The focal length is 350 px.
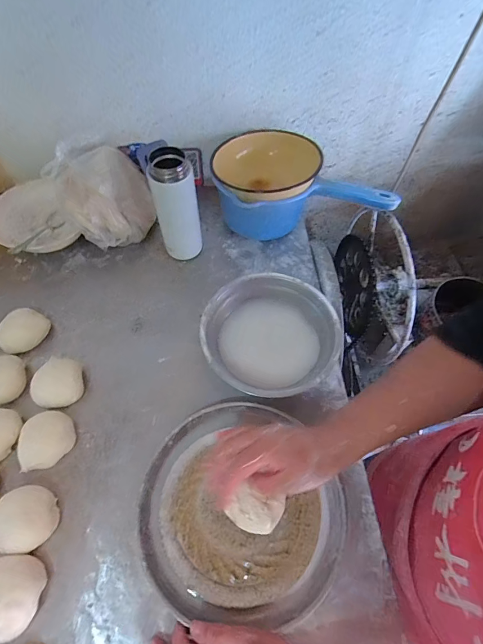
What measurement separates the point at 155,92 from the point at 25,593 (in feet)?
2.276

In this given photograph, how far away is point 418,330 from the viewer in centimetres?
66.7

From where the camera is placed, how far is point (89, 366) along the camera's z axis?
0.512 meters

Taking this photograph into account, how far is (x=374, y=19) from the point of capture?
511 mm

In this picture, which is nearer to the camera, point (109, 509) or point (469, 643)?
point (469, 643)

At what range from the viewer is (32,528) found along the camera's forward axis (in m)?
0.394

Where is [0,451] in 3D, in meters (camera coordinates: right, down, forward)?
(-0.308, 0.166, 0.442)

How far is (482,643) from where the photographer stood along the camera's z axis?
0.803ft

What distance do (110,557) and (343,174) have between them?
0.775 m

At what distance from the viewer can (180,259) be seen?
61.9 cm

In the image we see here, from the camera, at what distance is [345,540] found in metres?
0.403

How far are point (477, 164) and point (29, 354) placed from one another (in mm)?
937

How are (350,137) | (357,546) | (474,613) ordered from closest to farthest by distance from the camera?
(474,613), (357,546), (350,137)

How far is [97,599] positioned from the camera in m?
0.377

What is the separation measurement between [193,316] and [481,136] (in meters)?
0.688

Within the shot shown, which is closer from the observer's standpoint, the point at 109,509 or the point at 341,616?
the point at 341,616

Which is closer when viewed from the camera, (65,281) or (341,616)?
(341,616)

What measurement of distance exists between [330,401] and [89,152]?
20.67 inches

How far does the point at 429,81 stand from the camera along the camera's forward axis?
601 millimetres

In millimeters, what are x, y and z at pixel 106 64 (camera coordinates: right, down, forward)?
(-205, -392, 527)

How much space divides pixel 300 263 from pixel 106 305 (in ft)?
1.129

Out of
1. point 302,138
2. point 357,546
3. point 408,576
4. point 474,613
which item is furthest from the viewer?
point 302,138

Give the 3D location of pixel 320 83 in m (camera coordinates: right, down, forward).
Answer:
(0.131, -0.400, 0.579)
